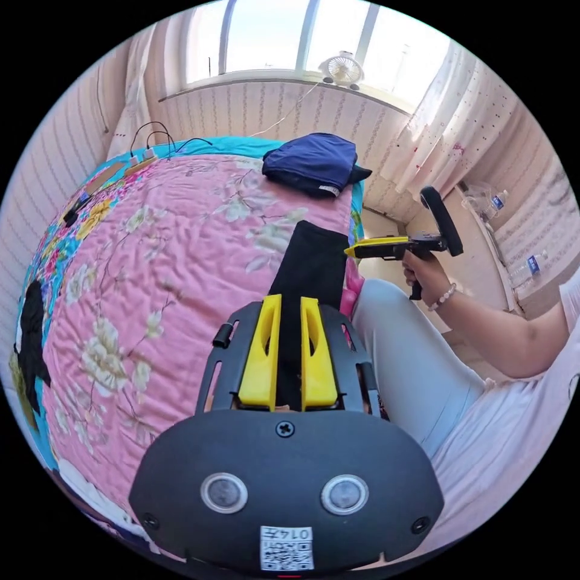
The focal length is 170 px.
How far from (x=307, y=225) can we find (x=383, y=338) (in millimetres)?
286

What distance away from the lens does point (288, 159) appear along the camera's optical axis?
0.379 meters

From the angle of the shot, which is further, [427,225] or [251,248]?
[427,225]

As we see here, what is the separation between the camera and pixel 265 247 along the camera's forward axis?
33.5cm

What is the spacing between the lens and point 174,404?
20.5cm

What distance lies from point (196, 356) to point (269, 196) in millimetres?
406

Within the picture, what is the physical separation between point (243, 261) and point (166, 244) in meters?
0.199

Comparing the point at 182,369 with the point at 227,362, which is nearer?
the point at 227,362

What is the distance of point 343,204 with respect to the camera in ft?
1.366

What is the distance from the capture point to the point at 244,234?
34.4 centimetres

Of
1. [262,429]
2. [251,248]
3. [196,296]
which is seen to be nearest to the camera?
[262,429]

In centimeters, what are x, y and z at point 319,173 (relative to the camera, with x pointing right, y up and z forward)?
(7.5, 31.9, 37.5)

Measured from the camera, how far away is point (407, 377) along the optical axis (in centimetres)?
24.8

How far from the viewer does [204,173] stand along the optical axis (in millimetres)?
438

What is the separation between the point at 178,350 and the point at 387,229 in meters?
1.574

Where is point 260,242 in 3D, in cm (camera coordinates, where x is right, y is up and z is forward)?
(-6.3, 11.0, 34.0)

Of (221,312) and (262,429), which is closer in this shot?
(262,429)

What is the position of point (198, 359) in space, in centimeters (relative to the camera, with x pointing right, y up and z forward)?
(-14.8, -10.2, 23.6)

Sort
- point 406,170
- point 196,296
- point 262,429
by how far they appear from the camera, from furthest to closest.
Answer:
1. point 406,170
2. point 196,296
3. point 262,429

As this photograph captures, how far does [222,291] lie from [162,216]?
310mm

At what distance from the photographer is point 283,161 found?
381 mm

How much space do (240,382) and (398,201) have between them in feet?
5.392

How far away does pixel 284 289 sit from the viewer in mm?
296
